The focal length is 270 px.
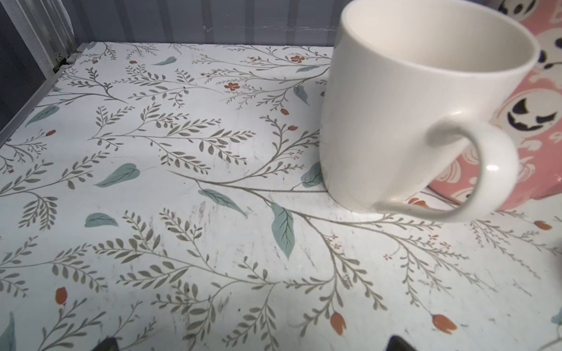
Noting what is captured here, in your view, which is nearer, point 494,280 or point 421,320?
point 421,320

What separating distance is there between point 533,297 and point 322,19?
34.6 cm

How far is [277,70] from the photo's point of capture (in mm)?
312

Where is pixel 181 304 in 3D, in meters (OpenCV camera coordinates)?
(-0.056, 0.068, 0.138)

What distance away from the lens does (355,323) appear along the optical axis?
0.14 m

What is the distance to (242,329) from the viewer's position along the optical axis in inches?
5.26

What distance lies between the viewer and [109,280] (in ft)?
0.46

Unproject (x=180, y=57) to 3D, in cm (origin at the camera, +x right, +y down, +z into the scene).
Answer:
(-12.0, -12.9, 31.6)

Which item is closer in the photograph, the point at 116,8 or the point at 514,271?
the point at 514,271

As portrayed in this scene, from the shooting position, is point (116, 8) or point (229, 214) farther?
point (116, 8)

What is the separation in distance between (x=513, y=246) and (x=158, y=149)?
10.26 inches

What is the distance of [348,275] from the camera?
161 mm

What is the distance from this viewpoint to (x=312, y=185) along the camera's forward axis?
205 mm

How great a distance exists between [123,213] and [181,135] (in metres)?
0.08

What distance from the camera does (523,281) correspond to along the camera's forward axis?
0.17m

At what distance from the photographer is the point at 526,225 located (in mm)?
199

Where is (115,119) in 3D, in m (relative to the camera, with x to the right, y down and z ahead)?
(-0.153, -0.048, 0.235)

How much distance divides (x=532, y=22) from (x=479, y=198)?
8.8cm

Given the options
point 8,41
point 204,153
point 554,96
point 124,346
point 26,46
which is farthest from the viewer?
point 26,46

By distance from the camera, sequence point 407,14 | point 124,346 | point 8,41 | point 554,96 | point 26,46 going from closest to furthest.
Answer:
point 124,346
point 554,96
point 407,14
point 8,41
point 26,46

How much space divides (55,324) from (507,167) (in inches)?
8.40

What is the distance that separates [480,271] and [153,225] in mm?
207

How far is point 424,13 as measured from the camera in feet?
0.54
